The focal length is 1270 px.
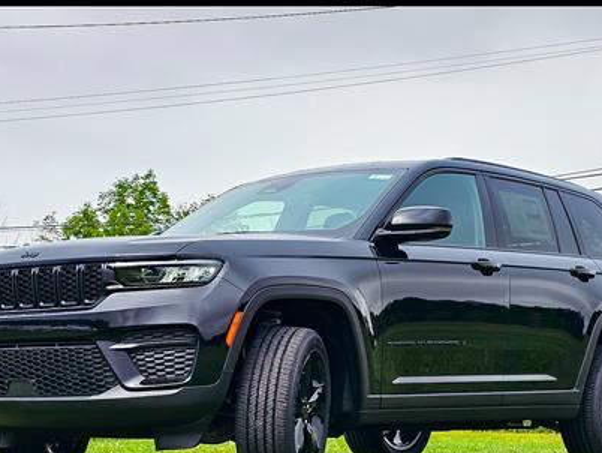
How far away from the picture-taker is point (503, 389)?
831cm

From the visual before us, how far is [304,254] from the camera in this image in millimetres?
7132

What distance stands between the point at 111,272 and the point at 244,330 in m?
0.77

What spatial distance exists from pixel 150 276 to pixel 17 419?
118cm

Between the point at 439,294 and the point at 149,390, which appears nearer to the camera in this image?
the point at 149,390

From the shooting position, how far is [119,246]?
22.6 ft

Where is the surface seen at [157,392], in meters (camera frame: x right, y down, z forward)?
(-0.75, 0.86, 6.62)

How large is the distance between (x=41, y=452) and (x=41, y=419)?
1285 millimetres

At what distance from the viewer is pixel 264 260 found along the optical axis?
691 centimetres

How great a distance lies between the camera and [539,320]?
8.66 m

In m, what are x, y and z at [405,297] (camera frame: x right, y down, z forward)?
(0.62, 0.43, 7.62)

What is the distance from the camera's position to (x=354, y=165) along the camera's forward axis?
27.6 ft

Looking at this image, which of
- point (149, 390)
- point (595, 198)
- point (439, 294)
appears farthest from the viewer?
point (595, 198)

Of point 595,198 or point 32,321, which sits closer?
point 32,321

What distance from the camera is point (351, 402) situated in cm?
736

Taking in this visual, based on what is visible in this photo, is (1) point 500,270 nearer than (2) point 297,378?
No

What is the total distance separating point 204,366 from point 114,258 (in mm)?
748

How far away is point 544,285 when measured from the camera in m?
8.75

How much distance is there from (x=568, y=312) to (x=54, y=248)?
376 cm

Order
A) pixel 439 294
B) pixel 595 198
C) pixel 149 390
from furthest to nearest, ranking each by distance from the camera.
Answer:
1. pixel 595 198
2. pixel 439 294
3. pixel 149 390

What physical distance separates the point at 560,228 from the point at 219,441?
353 centimetres

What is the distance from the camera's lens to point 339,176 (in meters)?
8.32

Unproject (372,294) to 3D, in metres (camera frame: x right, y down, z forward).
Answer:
(0.41, 0.40, 7.39)
